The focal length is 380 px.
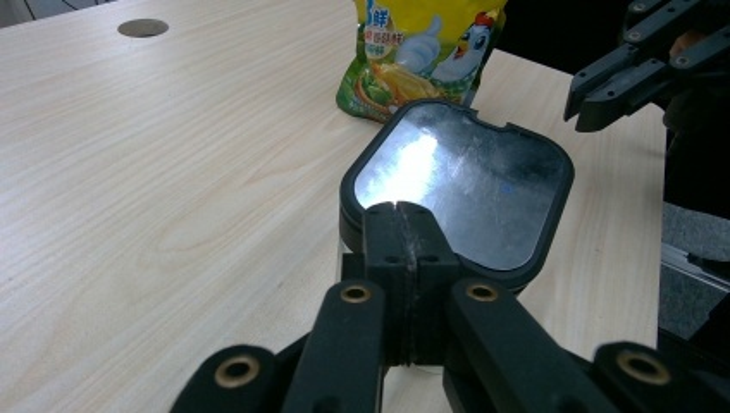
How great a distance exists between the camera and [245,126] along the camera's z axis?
299mm

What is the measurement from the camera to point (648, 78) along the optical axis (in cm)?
18.4

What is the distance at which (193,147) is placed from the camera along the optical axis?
0.275 meters

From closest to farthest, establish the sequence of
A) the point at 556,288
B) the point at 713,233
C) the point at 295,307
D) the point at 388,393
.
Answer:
the point at 388,393
the point at 295,307
the point at 556,288
the point at 713,233

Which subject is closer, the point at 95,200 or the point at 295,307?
the point at 295,307

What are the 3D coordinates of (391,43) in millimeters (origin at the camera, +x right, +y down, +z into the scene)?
(19, -115, 263)

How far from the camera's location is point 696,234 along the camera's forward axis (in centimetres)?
109.4

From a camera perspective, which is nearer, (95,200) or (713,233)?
(95,200)

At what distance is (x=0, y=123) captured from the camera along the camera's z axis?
0.888 feet

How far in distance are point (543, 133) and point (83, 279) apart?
0.360m

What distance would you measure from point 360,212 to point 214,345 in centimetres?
11.5

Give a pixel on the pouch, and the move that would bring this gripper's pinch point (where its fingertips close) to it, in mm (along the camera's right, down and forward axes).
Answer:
[422,52], offset (31, -115, 147)

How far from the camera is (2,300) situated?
18.4 centimetres

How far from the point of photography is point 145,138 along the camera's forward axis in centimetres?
27.6

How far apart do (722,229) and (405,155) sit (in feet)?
4.697

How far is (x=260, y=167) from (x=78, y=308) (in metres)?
0.133

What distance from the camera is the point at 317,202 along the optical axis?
25.1 centimetres

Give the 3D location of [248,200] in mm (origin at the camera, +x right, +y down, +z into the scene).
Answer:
(-76, -4, 245)
